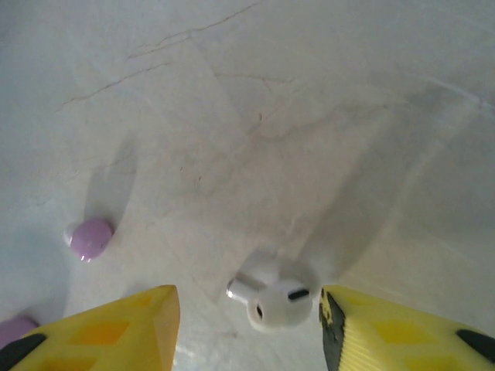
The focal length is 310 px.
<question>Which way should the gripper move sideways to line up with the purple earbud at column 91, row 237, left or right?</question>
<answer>left</answer>
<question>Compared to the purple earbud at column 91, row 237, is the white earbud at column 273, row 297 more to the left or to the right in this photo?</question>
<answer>right</answer>
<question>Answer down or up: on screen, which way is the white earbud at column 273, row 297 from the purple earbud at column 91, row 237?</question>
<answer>down</answer>
